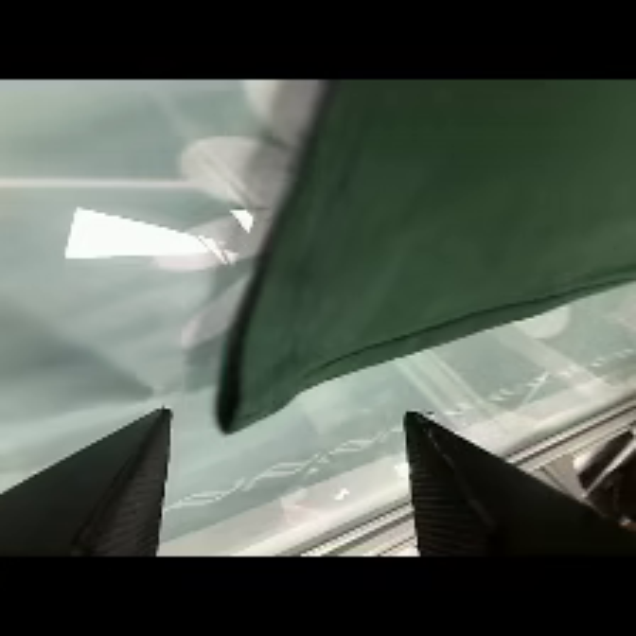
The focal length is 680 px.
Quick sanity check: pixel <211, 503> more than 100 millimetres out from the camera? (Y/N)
Y

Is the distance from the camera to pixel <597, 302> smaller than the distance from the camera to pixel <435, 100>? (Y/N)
N

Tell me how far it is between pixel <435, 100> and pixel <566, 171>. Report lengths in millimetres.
They're about 86 millimetres apart.

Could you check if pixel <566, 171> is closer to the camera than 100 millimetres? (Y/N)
N

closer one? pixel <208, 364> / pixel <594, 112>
The closer one is pixel <208, 364>.

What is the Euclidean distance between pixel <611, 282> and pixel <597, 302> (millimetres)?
Somewhere around 12 millimetres.

